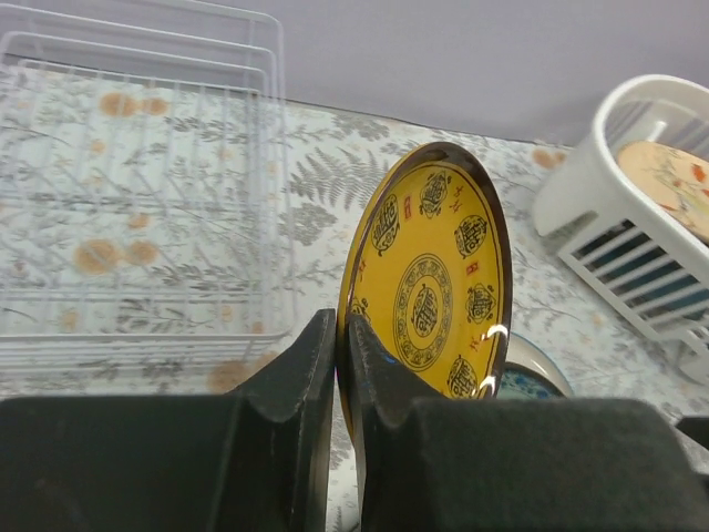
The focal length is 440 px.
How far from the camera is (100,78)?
1.707ft

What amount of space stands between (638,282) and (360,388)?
55.4 cm

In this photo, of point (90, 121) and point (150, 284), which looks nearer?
point (150, 284)

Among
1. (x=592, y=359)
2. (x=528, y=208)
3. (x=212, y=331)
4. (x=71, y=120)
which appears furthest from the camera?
(x=528, y=208)

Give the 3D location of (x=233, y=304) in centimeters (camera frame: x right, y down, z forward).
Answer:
(-11.5, 3.5, 44.4)

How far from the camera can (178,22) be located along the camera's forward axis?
505mm

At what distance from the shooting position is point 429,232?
20.2cm

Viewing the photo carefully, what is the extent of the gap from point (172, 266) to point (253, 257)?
8.3cm

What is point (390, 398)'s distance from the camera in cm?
7.8

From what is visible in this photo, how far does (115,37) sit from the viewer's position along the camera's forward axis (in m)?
0.506

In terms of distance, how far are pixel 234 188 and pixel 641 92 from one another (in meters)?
0.550

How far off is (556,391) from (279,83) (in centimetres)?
50.1

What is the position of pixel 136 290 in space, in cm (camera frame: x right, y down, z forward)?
(-20.4, 2.0, 42.3)

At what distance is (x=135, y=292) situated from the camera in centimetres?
42.2

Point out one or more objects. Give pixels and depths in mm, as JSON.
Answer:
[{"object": "yellow brown-patterned round plate", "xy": [427, 283], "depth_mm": 204}]

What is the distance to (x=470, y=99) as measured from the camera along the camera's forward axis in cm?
63.3

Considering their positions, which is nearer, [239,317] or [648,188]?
[239,317]

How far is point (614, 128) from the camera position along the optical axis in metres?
0.619
